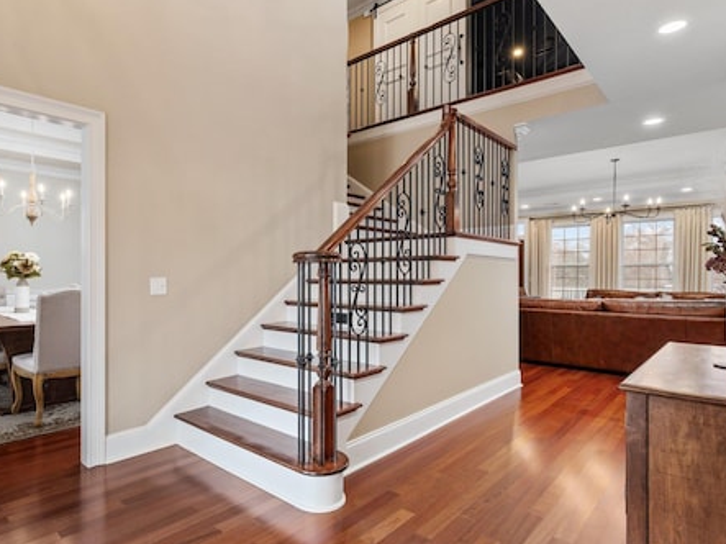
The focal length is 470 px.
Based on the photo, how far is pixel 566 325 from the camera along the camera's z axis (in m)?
6.00

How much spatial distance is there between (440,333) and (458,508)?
56.4 inches

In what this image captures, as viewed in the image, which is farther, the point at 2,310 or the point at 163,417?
the point at 2,310

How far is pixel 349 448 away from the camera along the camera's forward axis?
2812 mm

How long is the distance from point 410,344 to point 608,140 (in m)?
4.24

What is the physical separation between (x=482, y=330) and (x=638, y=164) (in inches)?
246

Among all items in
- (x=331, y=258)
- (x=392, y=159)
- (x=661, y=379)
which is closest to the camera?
(x=661, y=379)

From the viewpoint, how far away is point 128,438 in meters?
2.89

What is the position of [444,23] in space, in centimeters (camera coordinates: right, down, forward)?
(94, -294, 570)

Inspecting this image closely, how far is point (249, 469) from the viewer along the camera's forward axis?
2.62 metres

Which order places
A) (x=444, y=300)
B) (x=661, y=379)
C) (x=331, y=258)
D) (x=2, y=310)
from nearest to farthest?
(x=661, y=379), (x=331, y=258), (x=444, y=300), (x=2, y=310)

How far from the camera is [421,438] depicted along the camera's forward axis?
3.39 m

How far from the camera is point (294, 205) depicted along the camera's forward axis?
409 cm

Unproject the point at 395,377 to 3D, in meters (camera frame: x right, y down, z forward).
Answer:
(0.21, 0.72, 3.19)

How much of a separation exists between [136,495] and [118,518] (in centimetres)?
23

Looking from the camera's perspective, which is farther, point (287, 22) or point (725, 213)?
point (287, 22)

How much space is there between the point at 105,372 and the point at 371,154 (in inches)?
185

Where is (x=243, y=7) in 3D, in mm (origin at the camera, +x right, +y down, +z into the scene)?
(-966, -2111, 3675)

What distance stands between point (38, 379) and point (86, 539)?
1.90 meters

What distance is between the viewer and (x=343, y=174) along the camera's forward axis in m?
4.65

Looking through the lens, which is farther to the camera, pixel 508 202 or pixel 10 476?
pixel 508 202

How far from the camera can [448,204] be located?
386cm

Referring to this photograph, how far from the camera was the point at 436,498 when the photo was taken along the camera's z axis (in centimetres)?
250
